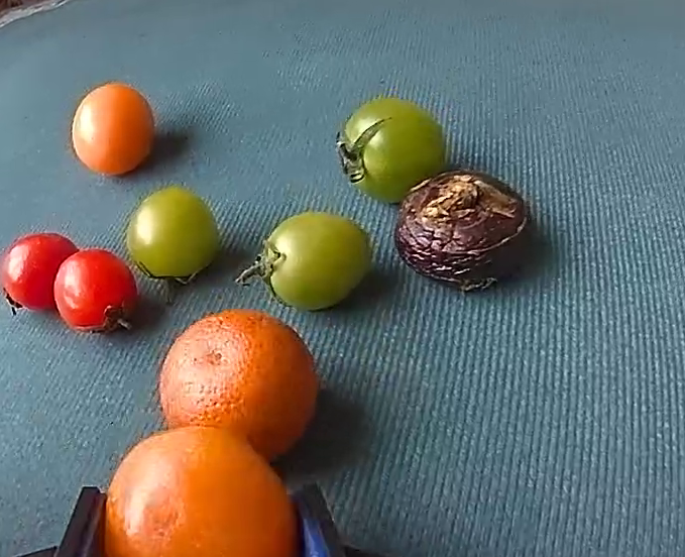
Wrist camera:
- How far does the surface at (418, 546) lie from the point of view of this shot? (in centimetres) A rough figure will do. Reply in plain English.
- Looks like 13 centimetres.
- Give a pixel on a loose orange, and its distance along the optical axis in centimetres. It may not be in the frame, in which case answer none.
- (238, 379), 14 centimetres
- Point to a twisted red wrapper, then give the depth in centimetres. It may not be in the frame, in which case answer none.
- none
